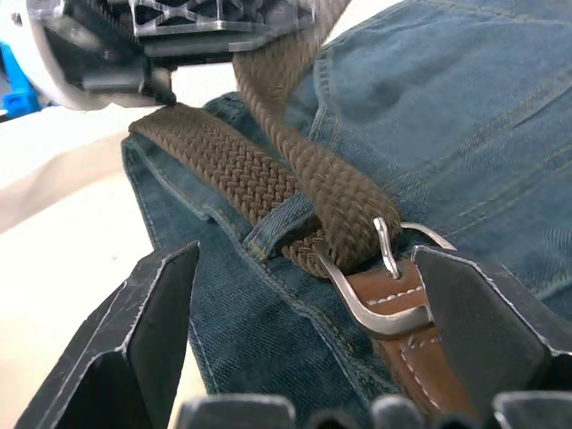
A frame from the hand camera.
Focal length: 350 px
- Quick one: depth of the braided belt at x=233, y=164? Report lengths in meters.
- around 0.164 m
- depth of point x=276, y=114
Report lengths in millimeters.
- around 148 mm
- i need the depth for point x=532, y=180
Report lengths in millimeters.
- around 137 mm
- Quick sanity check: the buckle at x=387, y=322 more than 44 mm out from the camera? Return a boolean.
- true
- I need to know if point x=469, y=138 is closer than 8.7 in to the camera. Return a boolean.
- true
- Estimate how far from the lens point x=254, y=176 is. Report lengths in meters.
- around 0.159 m
